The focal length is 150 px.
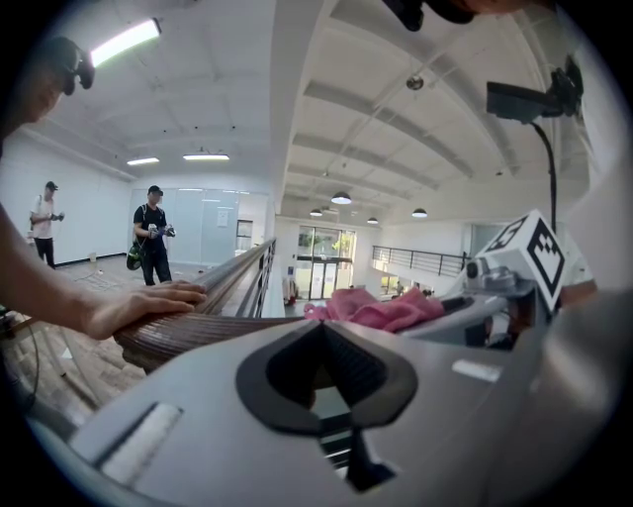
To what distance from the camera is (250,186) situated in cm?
413.8

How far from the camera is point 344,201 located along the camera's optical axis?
12.217ft

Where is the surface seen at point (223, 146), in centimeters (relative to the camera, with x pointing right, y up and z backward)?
(-265.7, 280.1, -329.4)

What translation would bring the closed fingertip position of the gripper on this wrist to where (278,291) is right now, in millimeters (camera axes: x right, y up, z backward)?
(-736, -803, -2531)

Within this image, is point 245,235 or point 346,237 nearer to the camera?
point 245,235

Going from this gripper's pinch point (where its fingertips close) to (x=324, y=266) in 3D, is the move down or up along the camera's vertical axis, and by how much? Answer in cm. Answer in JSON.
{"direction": "down", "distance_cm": 113.2}

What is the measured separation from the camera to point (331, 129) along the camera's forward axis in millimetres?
2965

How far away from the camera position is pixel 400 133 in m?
2.700

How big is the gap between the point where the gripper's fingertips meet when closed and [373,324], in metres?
0.049

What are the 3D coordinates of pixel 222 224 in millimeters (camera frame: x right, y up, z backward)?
(-2820, 629, -3925)

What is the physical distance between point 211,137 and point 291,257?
237.60 inches

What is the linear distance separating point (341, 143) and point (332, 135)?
38.6 cm

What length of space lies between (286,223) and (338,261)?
140.53 inches

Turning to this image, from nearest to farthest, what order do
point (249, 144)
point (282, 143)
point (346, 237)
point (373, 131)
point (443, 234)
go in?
point (282, 143) < point (373, 131) < point (249, 144) < point (443, 234) < point (346, 237)

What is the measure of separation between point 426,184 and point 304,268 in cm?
676.6

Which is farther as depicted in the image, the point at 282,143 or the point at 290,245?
the point at 290,245

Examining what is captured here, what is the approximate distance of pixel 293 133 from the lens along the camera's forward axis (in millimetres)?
2982

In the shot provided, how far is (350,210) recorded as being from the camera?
6.637 m

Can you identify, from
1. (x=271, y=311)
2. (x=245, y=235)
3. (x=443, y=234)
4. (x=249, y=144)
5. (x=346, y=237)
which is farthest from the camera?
(x=346, y=237)

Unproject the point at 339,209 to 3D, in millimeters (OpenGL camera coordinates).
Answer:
(1009, 1650, -6603)

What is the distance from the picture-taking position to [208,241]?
380.0cm

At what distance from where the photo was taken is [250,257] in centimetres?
62.5

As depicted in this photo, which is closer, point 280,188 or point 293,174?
point 280,188

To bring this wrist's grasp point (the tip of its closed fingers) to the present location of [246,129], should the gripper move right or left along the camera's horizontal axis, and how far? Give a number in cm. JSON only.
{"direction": "left", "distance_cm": 174.1}

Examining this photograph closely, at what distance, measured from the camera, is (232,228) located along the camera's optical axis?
404.2 cm

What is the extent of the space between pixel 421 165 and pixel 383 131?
2076 millimetres

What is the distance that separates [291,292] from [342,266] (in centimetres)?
322.4
